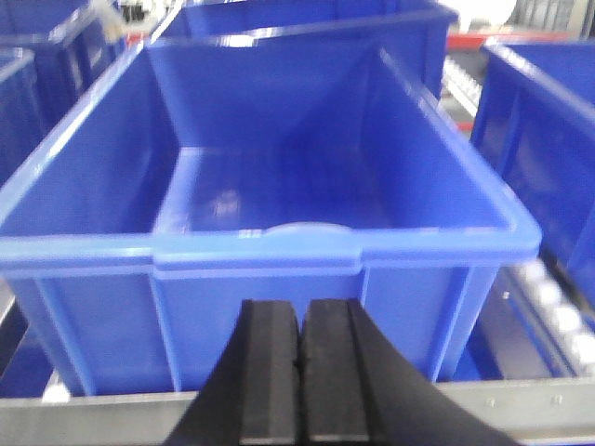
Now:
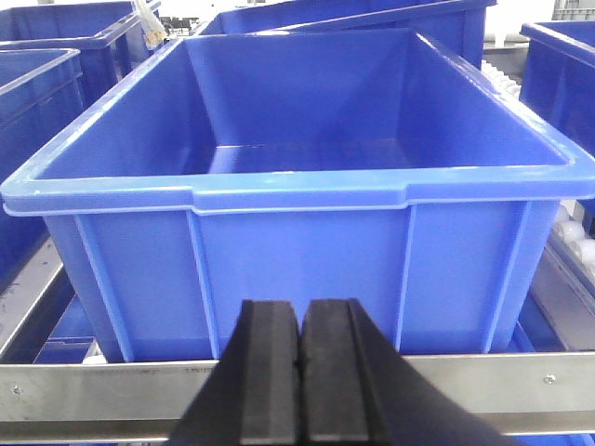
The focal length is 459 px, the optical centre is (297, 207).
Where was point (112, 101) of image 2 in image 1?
[69, 131]
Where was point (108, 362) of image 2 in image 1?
[70, 396]
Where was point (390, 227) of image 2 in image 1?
[345, 282]
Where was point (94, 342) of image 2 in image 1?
[54, 372]
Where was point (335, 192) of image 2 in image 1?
[293, 257]
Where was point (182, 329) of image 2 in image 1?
[144, 370]
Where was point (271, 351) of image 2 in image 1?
on the gripper
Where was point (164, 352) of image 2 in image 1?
[125, 390]
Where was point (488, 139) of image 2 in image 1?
[441, 179]
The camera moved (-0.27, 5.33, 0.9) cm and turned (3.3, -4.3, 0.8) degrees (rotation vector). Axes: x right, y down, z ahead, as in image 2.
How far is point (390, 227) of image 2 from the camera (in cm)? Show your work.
Match in image 1: (345, 282)
Lens distortion: small
With the camera's turn undone = (345, 282) rotated by (-3.3, 4.3, -0.8) degrees = (382, 309)
Shift in y = 309 - 227 = 82 px
Pixels from centre = 309 - 207 = 102 px
Depth = (focal length * move down - pixels from centre * move ahead) / shift = (459 * 5.33 - 102 * 0.9) / 82 = (2446.47 - 91.8) / 82 = 2354.67 / 82 = 28.7 cm
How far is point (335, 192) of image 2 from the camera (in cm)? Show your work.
Match in image 1: (293, 257)
Lens distortion: small
With the camera's turn undone = (293, 257) rotated by (-3.3, 4.3, -0.8) degrees = (328, 284)
Shift in y = 284 - 192 = 92 px
Pixels from centre = 284 - 207 = 77 px
Depth = (focal length * move down - pixels from centre * move ahead) / shift = (459 * 5.33 - 77 * 0.9) / 92 = (2446.47 - 69.3) / 92 = 2377.17 / 92 = 25.8 cm
